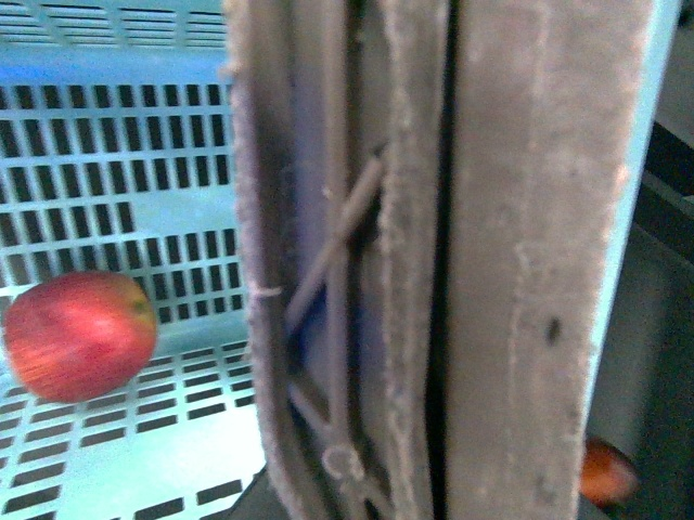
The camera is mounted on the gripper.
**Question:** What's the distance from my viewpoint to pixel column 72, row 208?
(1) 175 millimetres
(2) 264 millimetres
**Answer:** (2) 264 millimetres

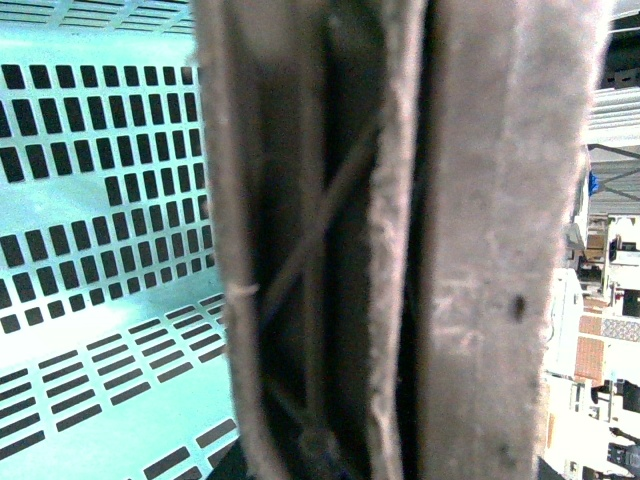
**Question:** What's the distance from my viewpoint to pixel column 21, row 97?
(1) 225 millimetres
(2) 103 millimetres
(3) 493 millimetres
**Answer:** (1) 225 millimetres

